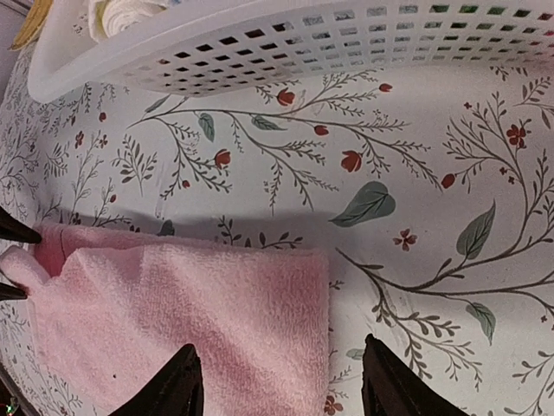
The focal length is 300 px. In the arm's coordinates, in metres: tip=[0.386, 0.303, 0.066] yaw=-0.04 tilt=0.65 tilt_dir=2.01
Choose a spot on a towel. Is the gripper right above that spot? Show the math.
Towel: at (200, 321)
Where the gripper would land: (309, 328)
Error right in the picture ≈ -0.058 m
Error up in the picture ≈ -0.001 m
Picture right, in the arm's axes = (cos(yaw), sin(yaw)) = (cos(-0.04), sin(-0.04)) = (0.999, -0.040)
Picture up, in the arm's axes = (-sin(yaw), cos(yaw)) = (0.040, 0.999)
Move = error right × picture right + error up × picture up = -0.058 × (0.999, -0.040) + (-0.001) × (0.040, 0.999) = (-0.058, 0.001) m
New position = tip + move = (0.386, 0.303) + (-0.058, 0.001) = (0.328, 0.304) m
Distance to move = √((-0.058)² + 0.001²) = 0.058 m
Lined up (within 0.02 m)? 0.058 ≥ 0.02, so no
